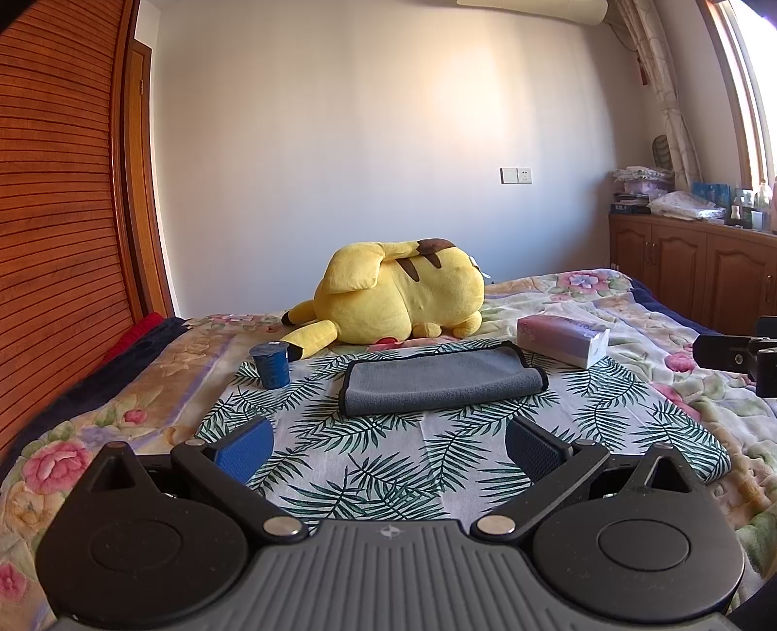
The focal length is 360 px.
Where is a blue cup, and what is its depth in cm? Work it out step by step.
Position in the image: (271, 356)
Edges: (256, 366), (288, 364)
Size in pixels = √((288 − 256)² + (366 − 364)²) = 32 px
Physical size ≈ 5.3 cm
Depth = focal length × physical size ÷ size in pixels = 360 × 5.3 ÷ 32 = 59.6 cm
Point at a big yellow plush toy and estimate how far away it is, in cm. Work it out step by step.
Position in the image: (403, 290)
Edges: (374, 242), (386, 337)
Size in pixels = √((386 − 374)² + (337 − 242)²) = 96 px
Physical size ≈ 21.2 cm
Depth = focal length × physical size ÷ size in pixels = 360 × 21.2 ÷ 96 = 79.5 cm
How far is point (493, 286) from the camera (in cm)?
106.7
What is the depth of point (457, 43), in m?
1.381
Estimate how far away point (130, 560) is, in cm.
4.1
